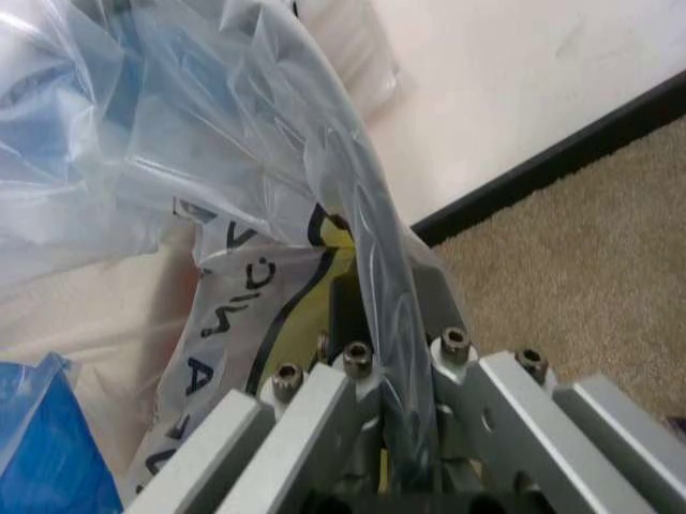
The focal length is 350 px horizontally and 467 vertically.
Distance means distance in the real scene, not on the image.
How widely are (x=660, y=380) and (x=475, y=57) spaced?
0.317 m

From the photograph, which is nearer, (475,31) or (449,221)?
(475,31)

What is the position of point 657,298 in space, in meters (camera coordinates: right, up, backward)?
(0.352, -0.032, -0.378)

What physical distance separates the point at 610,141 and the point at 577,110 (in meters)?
0.066

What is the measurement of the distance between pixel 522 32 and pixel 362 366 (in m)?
0.395

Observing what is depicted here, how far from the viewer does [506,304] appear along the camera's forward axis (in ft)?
1.514

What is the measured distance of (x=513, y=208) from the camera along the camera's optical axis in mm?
505

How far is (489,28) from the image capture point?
0.362 m

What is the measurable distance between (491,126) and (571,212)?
0.477ft

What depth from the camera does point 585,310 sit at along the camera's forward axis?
0.410 metres

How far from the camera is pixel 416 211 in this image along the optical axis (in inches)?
20.07

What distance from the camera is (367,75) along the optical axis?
0.369 metres

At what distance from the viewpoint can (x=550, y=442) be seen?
6.0 cm

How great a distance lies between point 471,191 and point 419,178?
8.3cm

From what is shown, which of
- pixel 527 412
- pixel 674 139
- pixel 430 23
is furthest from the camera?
pixel 674 139

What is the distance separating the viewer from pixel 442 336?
0.092m

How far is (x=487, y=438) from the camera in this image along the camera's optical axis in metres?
0.078

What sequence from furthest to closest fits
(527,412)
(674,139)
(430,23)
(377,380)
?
(674,139), (430,23), (377,380), (527,412)

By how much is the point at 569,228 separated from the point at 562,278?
0.185 ft

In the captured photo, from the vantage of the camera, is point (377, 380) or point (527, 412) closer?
point (527, 412)

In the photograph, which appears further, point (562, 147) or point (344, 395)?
point (562, 147)

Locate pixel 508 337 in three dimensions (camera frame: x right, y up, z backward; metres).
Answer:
(0.218, -0.075, -0.443)

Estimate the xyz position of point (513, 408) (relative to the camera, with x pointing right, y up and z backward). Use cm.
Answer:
(3.4, -2.2, -6.8)
